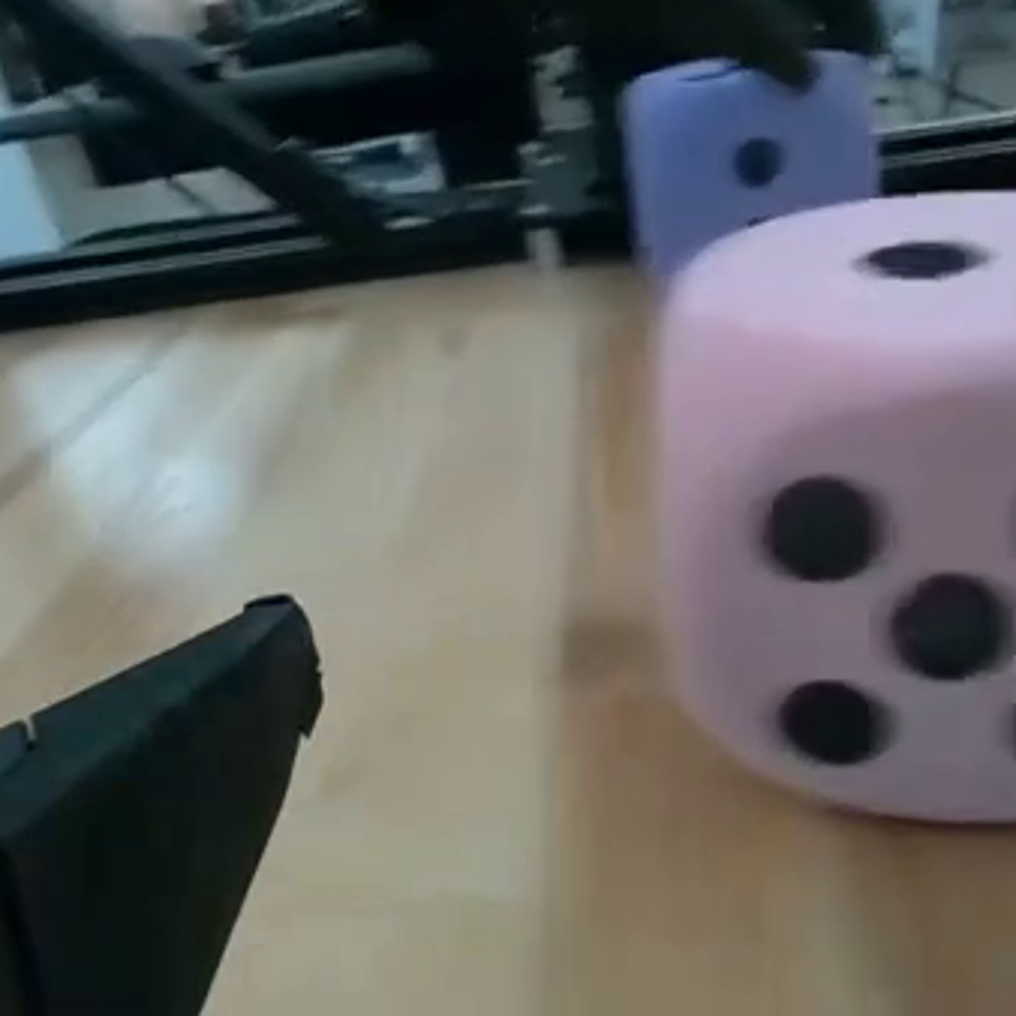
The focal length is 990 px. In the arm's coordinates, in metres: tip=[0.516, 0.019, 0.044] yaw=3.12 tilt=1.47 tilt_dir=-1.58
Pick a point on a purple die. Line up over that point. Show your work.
Purple die: pixel (746, 151)
Where the gripper would land: (722, 992)
Gap right in the image ~ 0.047 m
Gap up in the image ~ 0.254 m
Image right, in the arm's axes = (cos(yaw), sin(yaw)) = (cos(3.12), sin(3.12)) = (-1.000, 0.022)
Image up, in the arm's axes = (-sin(yaw), cos(yaw)) = (-0.022, -1.000)
Move = gap right * image right + gap up * image up = 0.047 * (-1.000, 0.022) + 0.254 * (-0.022, -1.000) = (-0.053, -0.253) m
Target = tip + move = (0.516, 0.019) + (-0.053, -0.253) = (0.463, -0.234) m
Length of the move = sqrt((-0.053)**2 + (-0.253)**2) = 0.258 m
Lined up already (within 0.02 m)? 0.258 >= 0.02, so no
